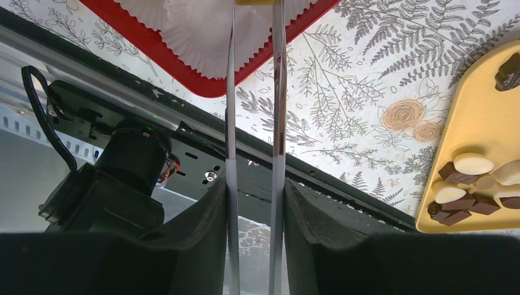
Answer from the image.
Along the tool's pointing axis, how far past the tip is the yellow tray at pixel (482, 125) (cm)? 11.1 cm ahead.
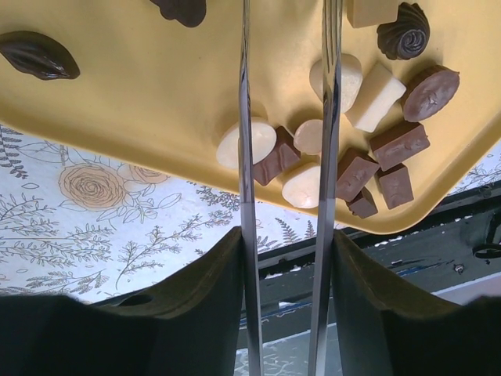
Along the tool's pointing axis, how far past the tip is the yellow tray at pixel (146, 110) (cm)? 7.6 cm ahead.
